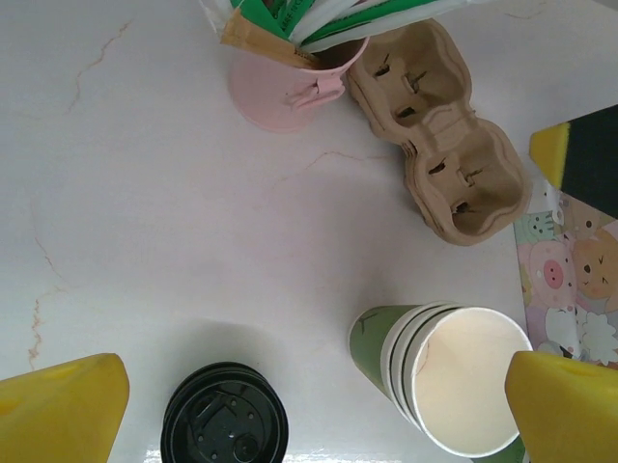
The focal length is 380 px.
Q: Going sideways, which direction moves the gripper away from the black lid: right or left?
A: Right.
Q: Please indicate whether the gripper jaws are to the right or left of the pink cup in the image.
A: Right.
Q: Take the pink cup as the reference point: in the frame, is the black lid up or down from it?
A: Down.
